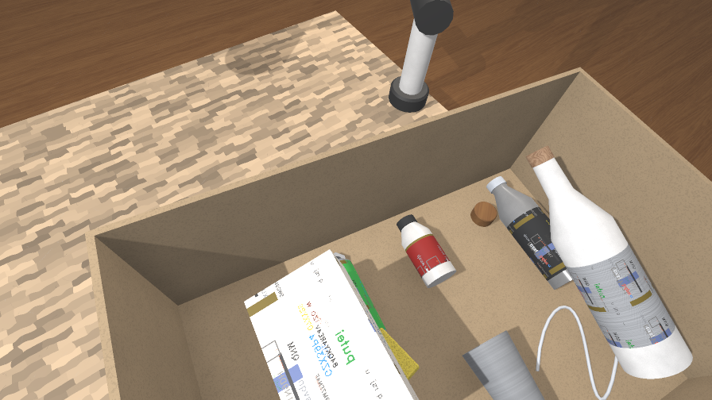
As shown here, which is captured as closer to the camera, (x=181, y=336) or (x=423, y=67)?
(x=181, y=336)

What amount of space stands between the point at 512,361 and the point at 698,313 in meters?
0.248

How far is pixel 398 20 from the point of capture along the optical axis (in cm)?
234.0

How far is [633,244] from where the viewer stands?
1.663ft

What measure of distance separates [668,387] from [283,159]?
0.654 m

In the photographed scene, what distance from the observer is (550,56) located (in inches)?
89.03

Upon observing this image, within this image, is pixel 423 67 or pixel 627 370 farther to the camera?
pixel 423 67

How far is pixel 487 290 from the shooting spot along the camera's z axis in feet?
1.801

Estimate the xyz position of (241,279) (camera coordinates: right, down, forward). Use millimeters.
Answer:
(-164, 114, 529)

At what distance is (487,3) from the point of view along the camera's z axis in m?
2.521

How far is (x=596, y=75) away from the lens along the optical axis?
219.8 centimetres

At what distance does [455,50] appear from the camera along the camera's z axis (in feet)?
7.293

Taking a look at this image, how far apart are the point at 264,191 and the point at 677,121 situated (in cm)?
253.5

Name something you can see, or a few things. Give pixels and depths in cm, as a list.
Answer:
- bottle (610, 278): 44.0 cm
- cylinder (483, 213): 59.3 cm

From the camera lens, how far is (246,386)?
0.459 metres

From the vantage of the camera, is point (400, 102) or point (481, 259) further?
point (400, 102)

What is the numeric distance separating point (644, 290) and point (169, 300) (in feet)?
1.909

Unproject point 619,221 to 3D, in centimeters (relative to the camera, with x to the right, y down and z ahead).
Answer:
(36.7, 3.0, 51.5)
